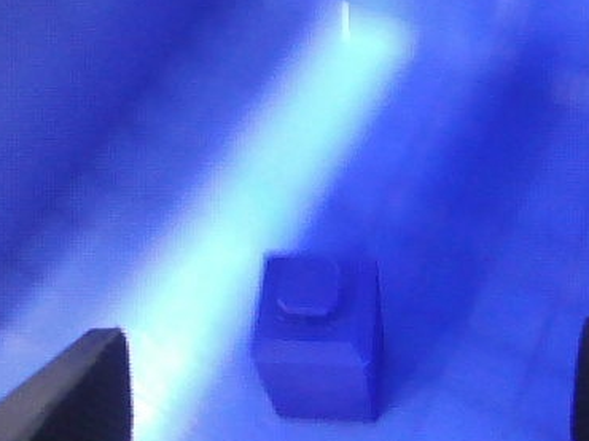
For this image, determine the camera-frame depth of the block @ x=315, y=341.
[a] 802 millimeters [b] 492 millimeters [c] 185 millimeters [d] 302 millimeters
d
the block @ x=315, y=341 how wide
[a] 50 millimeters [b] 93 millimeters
a
